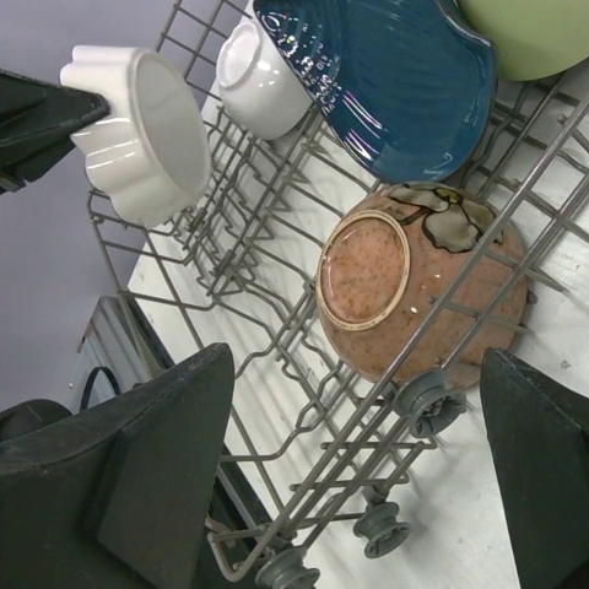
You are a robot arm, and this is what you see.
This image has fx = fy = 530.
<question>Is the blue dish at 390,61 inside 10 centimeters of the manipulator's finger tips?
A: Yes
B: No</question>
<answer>B: No</answer>
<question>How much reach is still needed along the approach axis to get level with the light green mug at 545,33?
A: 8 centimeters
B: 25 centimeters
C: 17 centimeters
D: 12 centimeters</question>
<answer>C: 17 centimeters</answer>
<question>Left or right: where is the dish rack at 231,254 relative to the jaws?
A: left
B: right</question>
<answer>A: left</answer>
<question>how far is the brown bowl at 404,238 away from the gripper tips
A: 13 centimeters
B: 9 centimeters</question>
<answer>A: 13 centimeters</answer>
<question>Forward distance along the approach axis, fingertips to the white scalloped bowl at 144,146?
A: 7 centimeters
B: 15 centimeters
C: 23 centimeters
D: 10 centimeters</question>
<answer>C: 23 centimeters</answer>
